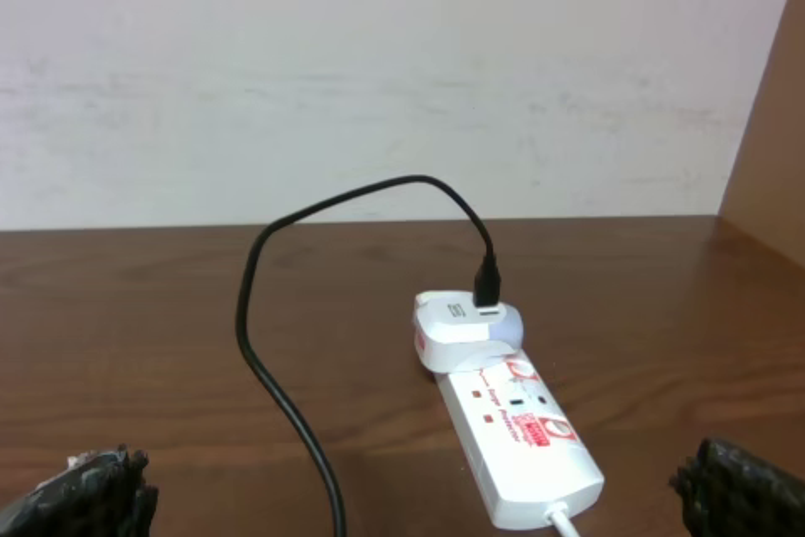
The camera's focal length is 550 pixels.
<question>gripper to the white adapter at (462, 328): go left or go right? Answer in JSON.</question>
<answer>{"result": "right"}</answer>
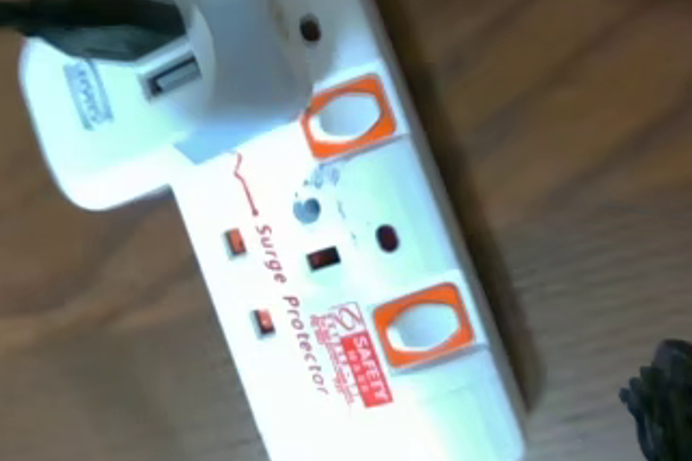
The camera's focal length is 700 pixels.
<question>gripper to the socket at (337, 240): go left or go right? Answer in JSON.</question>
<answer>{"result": "right"}</answer>
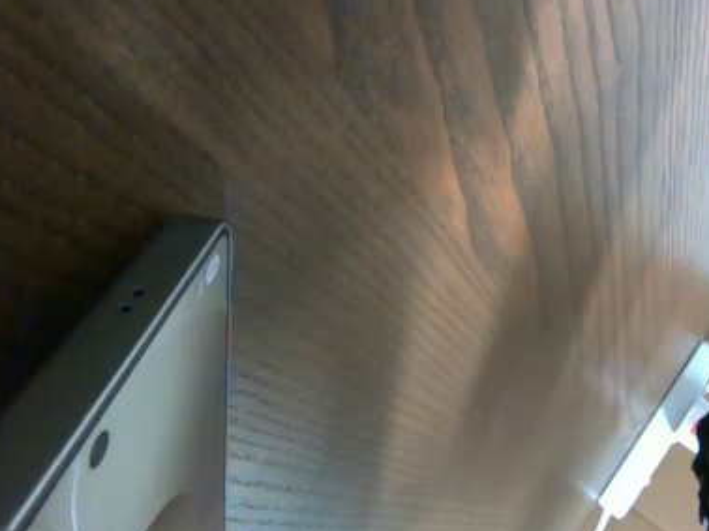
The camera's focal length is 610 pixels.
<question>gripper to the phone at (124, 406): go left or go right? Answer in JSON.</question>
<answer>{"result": "left"}</answer>
